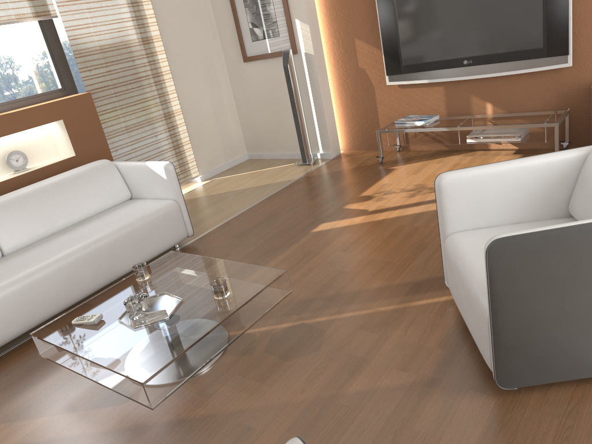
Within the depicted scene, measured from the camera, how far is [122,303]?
256cm

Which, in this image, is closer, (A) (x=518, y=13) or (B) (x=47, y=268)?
(B) (x=47, y=268)

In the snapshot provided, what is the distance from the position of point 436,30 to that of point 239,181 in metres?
2.37

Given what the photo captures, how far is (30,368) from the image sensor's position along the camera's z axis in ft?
8.99

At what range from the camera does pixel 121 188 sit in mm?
4059

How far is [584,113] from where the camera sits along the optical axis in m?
4.11

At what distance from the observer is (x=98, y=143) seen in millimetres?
4551

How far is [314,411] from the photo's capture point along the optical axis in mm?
2021

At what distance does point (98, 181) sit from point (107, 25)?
1.62 meters

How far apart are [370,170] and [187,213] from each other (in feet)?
5.95

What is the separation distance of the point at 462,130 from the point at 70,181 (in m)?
3.40

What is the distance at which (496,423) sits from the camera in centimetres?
179

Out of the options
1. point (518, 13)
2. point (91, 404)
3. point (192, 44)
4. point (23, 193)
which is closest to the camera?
point (91, 404)

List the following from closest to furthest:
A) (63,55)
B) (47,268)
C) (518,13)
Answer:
1. (47,268)
2. (518,13)
3. (63,55)

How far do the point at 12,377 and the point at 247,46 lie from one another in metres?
4.02

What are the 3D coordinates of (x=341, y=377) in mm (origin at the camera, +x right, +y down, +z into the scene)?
(195, 659, 2177)

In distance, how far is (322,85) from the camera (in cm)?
523

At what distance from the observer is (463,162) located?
4.48 meters

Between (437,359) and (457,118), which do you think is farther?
(457,118)

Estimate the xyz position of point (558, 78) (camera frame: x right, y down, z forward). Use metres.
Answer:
(2.11, -1.15, 4.12)

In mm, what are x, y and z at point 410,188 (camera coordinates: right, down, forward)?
(922, -273, 4140)

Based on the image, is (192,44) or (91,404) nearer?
(91,404)

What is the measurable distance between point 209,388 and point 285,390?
363 millimetres
